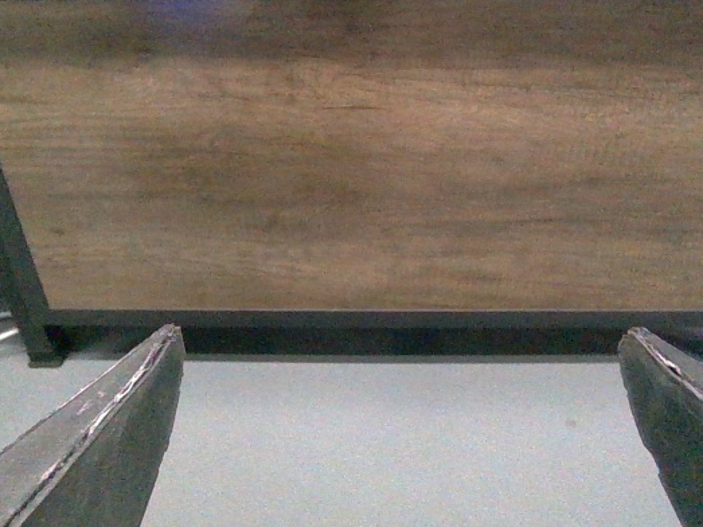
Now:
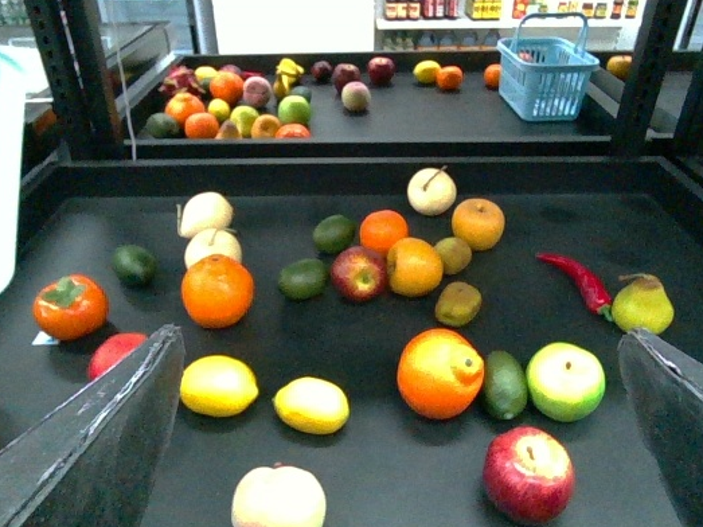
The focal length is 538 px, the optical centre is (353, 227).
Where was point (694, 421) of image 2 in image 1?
on the gripper
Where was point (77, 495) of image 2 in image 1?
on the gripper
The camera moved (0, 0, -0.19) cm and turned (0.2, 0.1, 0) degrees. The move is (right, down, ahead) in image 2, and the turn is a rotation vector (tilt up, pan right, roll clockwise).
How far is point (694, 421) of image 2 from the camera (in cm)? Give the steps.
In image 1: it moves with the camera, so can't triangulate
Depth ≈ 8.1 cm
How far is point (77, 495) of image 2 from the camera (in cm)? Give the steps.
In image 1: it moves with the camera, so can't triangulate
Depth ≈ 6.9 cm
